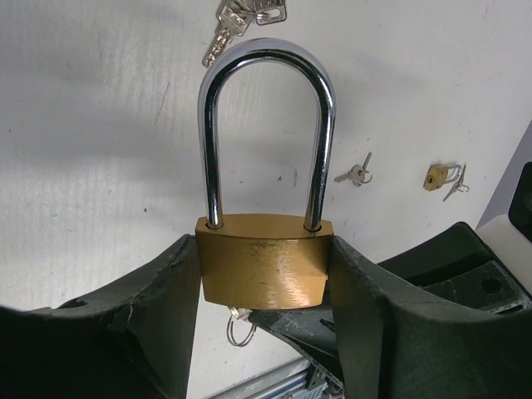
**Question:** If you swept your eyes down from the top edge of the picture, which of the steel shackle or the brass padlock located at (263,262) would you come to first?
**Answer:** the steel shackle

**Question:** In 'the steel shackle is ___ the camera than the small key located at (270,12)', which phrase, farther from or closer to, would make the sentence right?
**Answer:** closer to

